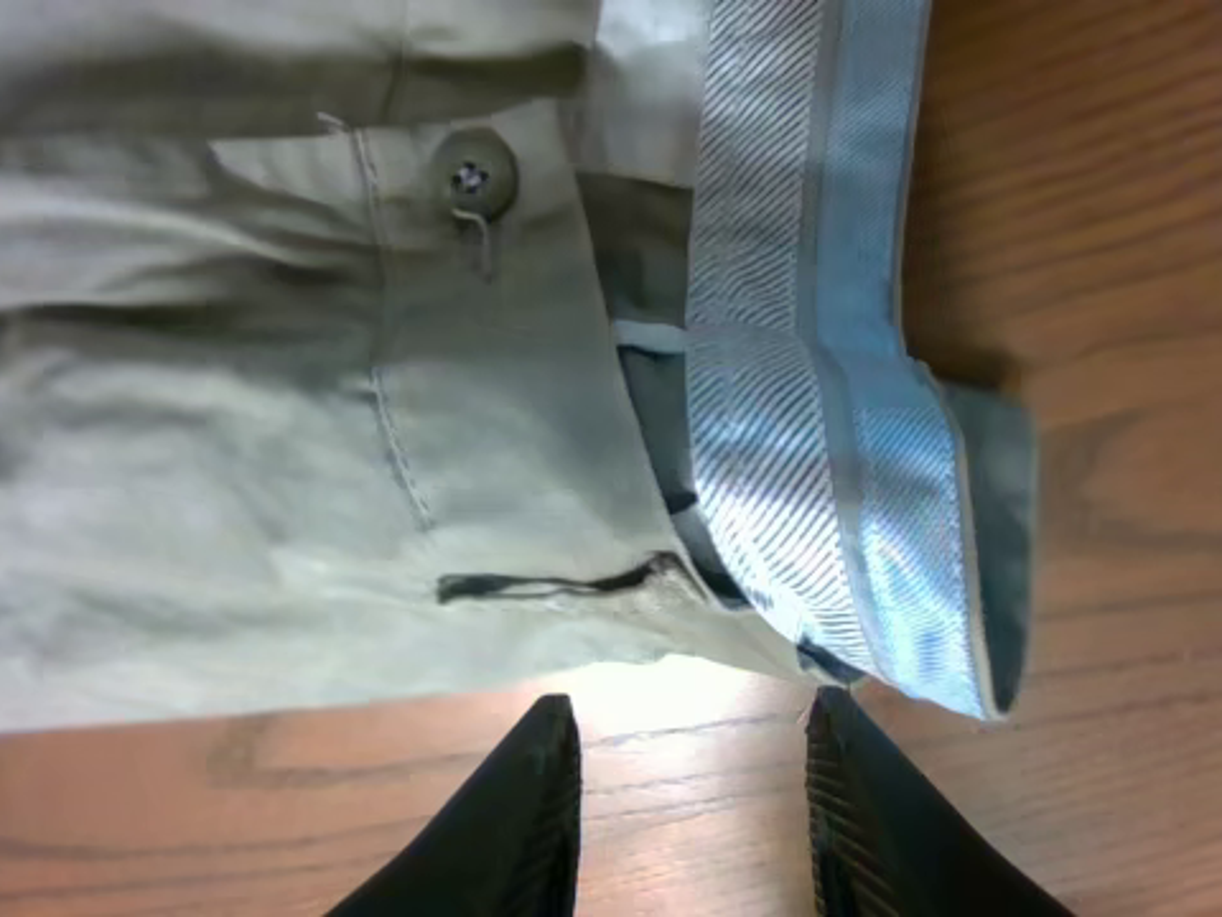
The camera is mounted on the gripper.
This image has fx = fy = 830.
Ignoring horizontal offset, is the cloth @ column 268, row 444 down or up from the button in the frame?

down

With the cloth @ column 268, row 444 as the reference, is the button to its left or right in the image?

right

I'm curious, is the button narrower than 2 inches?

yes

